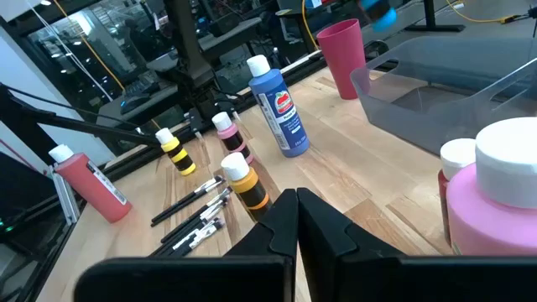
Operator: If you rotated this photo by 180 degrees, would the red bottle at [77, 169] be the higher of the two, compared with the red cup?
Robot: yes
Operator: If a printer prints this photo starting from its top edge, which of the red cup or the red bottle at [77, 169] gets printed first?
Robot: the red cup
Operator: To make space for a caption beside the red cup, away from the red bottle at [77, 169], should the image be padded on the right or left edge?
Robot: right
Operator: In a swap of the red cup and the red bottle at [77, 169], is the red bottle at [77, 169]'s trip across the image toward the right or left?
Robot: right
